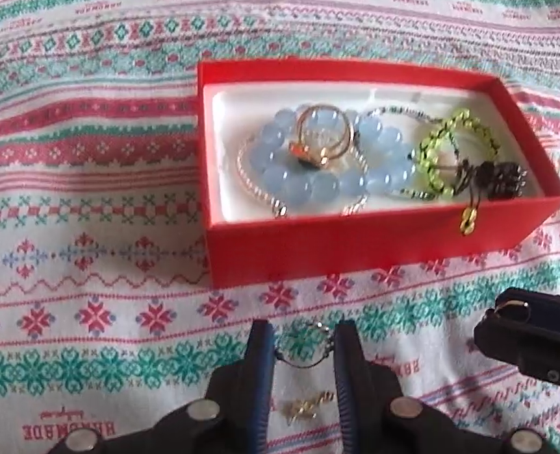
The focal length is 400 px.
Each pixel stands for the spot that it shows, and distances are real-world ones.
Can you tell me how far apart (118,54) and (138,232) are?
13.0cm

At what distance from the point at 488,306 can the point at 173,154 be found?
7.64 inches

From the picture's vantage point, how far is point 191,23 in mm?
249

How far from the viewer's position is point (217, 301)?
7.19 inches

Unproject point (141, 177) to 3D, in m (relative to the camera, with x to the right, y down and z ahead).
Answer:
(-0.076, -0.027, 0.209)

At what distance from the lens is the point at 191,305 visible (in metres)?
0.18

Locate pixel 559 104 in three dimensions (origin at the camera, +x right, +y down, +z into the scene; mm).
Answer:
(260, -118, 296)

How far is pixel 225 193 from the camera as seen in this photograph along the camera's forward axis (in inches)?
6.39

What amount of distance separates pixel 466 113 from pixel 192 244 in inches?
6.49

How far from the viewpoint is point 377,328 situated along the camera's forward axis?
0.591ft

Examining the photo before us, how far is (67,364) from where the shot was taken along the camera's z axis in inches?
5.64

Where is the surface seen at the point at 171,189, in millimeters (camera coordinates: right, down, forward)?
(-58, -20, 209)

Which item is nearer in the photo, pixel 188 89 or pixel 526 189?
pixel 526 189

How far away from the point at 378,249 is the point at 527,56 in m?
0.33

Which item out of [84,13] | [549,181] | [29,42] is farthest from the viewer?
[84,13]

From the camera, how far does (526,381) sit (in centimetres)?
17.4

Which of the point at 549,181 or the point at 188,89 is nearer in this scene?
the point at 549,181

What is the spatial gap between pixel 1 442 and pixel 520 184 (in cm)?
27.3

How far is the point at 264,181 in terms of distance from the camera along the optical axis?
0.554 ft

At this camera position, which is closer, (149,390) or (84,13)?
(149,390)

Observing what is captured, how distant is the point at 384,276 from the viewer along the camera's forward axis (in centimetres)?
19.8

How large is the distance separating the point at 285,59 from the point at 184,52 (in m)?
0.09

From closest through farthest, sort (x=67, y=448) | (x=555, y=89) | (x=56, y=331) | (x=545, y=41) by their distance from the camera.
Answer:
(x=67, y=448)
(x=56, y=331)
(x=555, y=89)
(x=545, y=41)
